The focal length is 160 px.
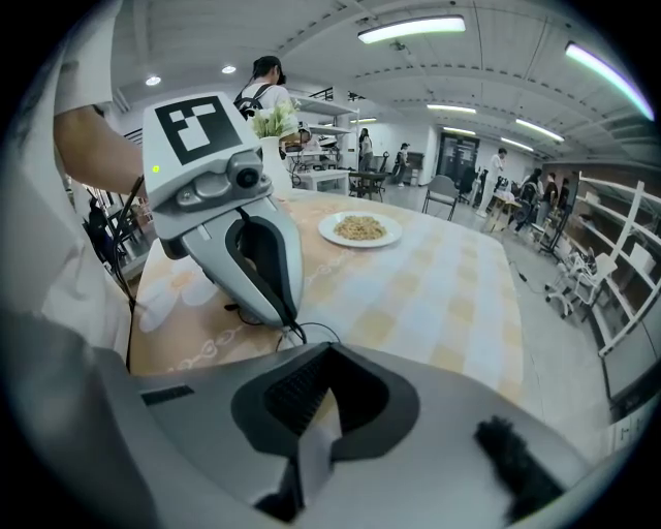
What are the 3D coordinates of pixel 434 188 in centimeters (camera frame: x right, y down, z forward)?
(149.0, -116.0, 197.0)

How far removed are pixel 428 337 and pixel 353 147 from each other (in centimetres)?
343.9

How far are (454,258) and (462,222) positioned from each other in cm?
322.3

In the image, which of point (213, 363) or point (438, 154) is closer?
point (213, 363)

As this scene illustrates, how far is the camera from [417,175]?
169.98 inches

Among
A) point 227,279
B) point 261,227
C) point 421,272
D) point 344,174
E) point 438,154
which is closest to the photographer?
point 227,279

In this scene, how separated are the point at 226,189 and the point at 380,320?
0.561 feet

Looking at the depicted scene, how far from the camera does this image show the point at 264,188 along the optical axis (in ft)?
0.410

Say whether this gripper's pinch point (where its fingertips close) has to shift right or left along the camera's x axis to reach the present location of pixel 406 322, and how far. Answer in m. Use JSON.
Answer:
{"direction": "right", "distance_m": 0.074}

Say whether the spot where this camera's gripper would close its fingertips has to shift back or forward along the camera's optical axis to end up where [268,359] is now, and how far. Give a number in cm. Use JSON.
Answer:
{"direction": "back", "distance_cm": 3.0}

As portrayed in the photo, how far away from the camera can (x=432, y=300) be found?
6.05 inches

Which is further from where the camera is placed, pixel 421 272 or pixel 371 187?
pixel 371 187

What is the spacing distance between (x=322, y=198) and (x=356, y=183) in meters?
3.039

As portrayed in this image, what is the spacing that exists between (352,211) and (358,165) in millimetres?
3344

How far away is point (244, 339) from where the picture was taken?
12.3cm

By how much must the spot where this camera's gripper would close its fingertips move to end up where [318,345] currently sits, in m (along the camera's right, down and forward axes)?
(-0.006, 0.006, -0.002)

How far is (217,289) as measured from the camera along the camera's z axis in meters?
0.171

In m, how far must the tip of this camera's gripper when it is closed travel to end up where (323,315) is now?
0.040

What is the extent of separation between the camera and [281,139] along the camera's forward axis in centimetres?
38.7

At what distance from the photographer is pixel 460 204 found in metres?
3.491

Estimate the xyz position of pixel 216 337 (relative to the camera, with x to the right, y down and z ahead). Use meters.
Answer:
(-0.117, 0.071, 0.121)

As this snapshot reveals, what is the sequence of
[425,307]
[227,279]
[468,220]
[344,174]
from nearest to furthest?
[227,279] < [425,307] < [344,174] < [468,220]

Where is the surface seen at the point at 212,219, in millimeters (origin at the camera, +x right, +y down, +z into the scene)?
(-95, -35, 97)

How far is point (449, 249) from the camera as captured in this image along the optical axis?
234mm

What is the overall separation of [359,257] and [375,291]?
6.6cm

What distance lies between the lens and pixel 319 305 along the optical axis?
15.6cm

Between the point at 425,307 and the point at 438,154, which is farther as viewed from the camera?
the point at 438,154
